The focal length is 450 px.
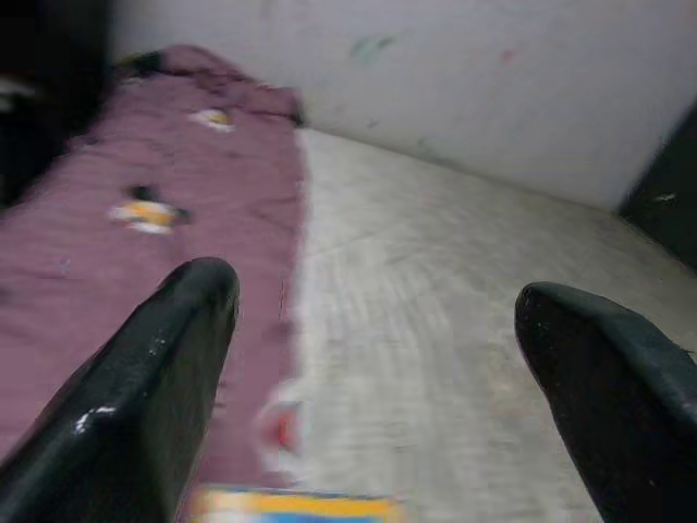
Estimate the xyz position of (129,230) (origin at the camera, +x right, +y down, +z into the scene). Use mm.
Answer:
(-326, -47, 652)

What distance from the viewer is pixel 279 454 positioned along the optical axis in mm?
432

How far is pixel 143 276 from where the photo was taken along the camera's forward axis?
57.6cm

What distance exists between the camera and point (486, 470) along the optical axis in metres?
0.52

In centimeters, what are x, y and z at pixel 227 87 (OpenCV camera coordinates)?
(-33.1, -46.8, 118.6)

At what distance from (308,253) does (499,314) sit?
14.34 inches

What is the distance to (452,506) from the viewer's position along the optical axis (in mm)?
467

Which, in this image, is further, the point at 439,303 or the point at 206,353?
the point at 439,303

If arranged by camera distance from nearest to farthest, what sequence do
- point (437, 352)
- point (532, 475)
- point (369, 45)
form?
point (532, 475), point (437, 352), point (369, 45)

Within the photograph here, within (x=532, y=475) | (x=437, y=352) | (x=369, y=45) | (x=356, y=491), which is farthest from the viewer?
(x=369, y=45)

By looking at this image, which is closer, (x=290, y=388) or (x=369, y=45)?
(x=290, y=388)

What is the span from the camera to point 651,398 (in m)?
0.06

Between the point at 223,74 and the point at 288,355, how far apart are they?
3.137ft

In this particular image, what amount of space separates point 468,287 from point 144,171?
0.64 m

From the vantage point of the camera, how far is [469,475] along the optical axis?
50.4 centimetres

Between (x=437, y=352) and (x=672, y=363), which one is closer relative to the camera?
(x=672, y=363)

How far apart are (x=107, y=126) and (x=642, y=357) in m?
1.04

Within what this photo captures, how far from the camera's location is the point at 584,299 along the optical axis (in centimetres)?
8.4

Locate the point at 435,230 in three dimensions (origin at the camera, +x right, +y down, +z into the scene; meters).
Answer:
(0.195, -0.072, 1.022)

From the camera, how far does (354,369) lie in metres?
0.59

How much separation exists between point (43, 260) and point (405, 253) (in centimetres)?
59.7

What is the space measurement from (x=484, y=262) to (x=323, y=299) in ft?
1.43

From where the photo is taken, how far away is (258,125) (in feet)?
3.65
